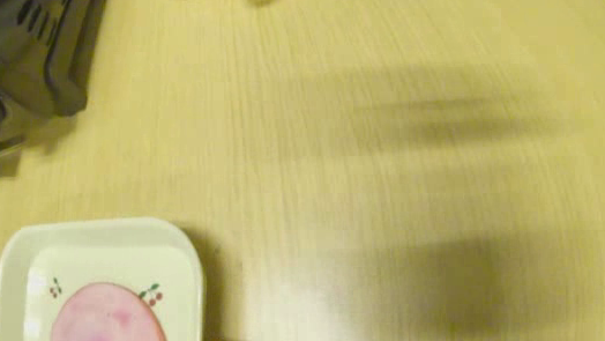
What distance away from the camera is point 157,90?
225mm

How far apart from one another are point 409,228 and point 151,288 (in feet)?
0.417

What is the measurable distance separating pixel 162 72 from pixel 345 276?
186 millimetres

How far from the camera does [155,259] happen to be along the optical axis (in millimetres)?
167

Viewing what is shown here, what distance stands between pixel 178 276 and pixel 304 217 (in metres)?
0.068

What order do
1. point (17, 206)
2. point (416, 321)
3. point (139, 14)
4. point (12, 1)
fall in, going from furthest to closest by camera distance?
point (139, 14)
point (17, 206)
point (12, 1)
point (416, 321)

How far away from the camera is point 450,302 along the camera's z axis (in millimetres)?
147

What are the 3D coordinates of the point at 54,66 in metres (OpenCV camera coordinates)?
(-0.161, -0.088, 0.205)

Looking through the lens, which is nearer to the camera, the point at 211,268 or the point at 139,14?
the point at 211,268

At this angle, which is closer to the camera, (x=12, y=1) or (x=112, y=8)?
(x=12, y=1)

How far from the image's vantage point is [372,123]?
0.190 metres

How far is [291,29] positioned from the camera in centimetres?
22.7

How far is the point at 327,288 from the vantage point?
0.521ft

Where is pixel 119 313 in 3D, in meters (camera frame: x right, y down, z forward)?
(-0.087, 0.080, 0.153)

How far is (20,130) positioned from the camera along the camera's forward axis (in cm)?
19.4

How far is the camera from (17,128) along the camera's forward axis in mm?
192

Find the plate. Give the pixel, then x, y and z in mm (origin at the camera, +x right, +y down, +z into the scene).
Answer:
(25, 318), at (-162, 101, 161)

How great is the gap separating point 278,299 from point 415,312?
0.063 metres
